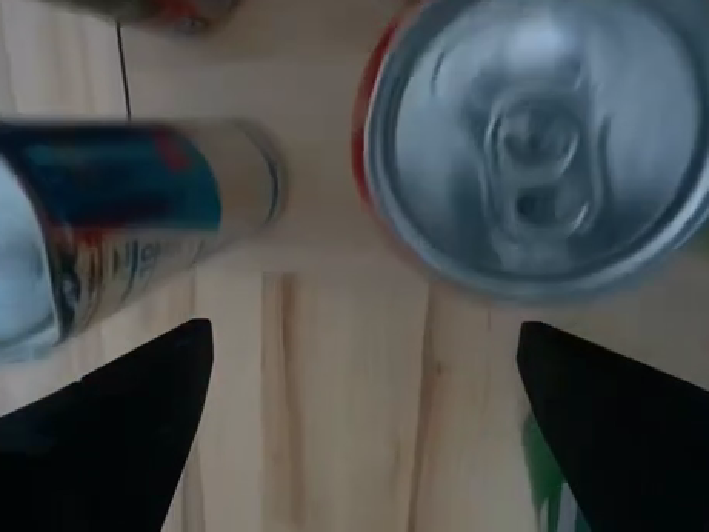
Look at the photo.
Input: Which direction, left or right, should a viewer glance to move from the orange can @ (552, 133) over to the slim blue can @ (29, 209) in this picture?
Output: Left.
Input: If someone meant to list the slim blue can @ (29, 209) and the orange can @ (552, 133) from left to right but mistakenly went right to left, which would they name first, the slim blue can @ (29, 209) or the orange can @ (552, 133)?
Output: The orange can.
